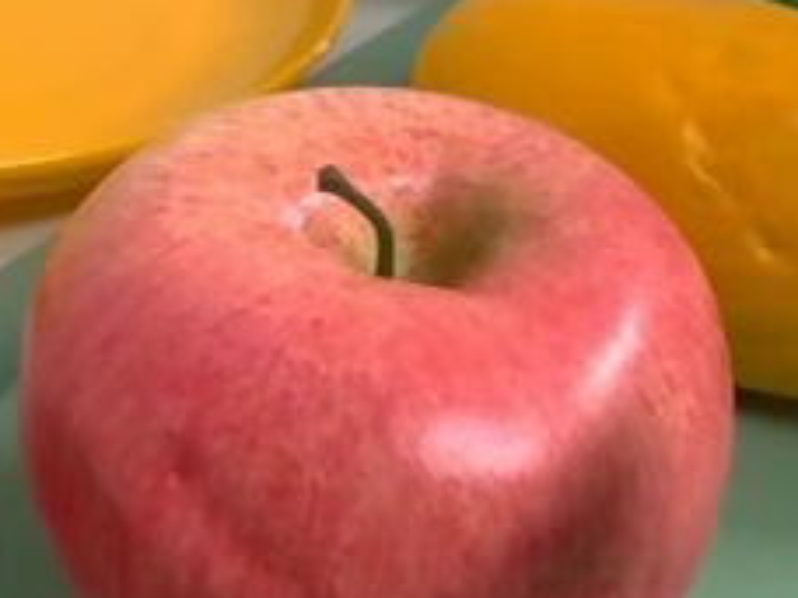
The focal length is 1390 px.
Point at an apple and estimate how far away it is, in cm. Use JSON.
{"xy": [383, 393], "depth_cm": 12.2}
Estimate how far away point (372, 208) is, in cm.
14.4
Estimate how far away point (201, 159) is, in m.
0.145
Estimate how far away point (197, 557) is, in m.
0.123
